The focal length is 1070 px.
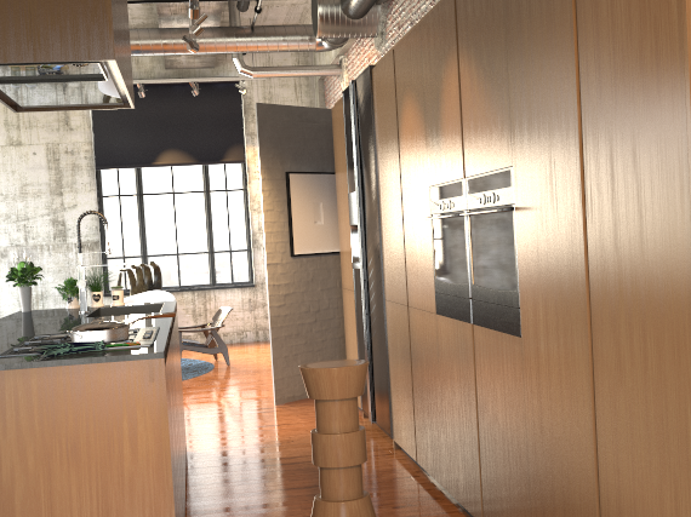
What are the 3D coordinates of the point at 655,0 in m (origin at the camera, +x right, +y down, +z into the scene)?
(0.97, -0.81, 3.36)

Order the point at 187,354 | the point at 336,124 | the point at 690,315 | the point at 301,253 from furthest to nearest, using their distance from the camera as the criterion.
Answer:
the point at 187,354 > the point at 301,253 > the point at 336,124 > the point at 690,315

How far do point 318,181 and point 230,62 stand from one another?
7.25 m

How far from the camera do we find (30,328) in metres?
6.56

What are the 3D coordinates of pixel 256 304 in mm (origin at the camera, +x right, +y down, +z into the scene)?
(-1521, 791, 18436)

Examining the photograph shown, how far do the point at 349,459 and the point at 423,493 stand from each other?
1.03m

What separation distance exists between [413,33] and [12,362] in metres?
3.48

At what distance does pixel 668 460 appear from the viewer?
344cm

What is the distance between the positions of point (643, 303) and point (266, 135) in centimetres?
793

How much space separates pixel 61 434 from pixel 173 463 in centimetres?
64

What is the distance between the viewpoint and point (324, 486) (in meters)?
6.22

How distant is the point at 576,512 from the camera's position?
434 centimetres

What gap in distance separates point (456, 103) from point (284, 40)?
8.65 meters

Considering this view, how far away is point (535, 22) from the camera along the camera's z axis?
14.8 feet

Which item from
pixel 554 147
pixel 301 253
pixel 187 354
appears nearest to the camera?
pixel 554 147

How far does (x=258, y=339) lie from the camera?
726 inches

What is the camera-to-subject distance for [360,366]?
6.15 metres

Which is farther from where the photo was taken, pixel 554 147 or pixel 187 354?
pixel 187 354

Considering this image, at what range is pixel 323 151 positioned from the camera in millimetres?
11823

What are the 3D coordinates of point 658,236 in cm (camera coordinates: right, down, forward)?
(101, -7, 342)

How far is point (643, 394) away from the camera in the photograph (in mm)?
3613

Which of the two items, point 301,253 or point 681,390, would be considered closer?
point 681,390
